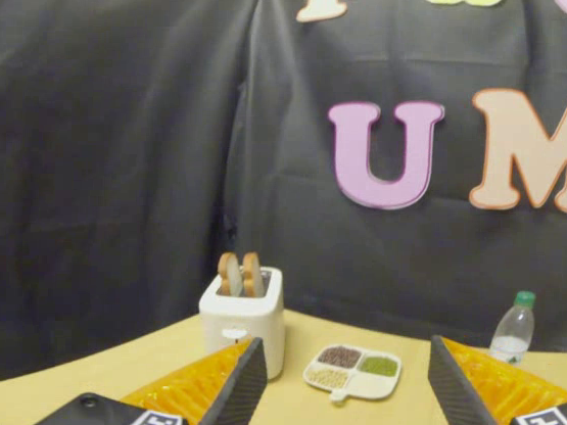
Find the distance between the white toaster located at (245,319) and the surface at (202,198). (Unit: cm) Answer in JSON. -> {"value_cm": 56.0}
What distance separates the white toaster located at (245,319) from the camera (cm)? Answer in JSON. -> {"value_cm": 48.2}
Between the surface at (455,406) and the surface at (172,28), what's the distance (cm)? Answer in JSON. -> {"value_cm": 105.1}
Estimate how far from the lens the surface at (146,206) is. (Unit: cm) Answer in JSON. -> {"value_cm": 84.7}
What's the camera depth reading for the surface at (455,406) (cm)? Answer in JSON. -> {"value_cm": 8.9}
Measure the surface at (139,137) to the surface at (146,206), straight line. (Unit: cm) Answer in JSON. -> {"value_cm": 20.7}
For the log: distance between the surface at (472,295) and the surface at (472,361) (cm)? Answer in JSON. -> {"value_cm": 67.0}
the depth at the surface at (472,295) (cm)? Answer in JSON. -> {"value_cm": 65.1}
